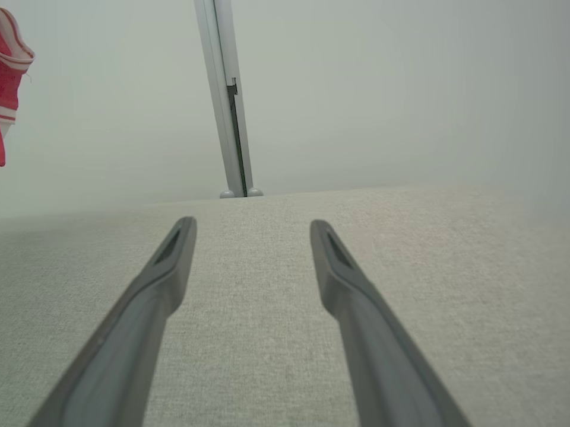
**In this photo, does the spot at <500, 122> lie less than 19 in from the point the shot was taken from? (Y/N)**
N

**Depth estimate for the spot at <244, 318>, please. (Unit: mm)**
226 mm

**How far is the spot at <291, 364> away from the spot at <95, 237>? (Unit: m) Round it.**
0.29 m

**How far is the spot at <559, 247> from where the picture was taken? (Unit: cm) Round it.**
29 cm

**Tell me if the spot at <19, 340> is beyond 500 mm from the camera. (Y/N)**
N

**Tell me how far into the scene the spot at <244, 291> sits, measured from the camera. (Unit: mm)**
250 mm

